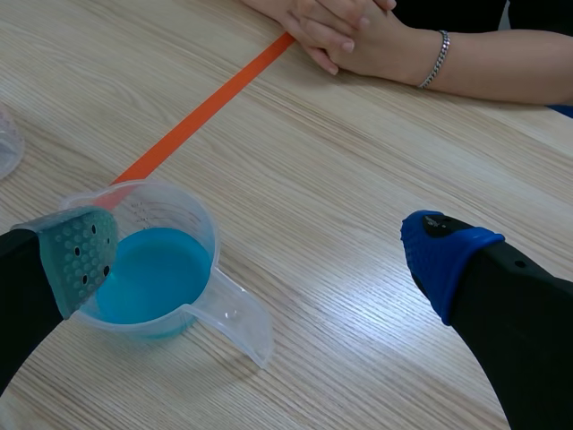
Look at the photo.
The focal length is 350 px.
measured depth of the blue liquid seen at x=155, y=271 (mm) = 263
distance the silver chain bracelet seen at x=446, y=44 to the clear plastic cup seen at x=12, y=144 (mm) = 465
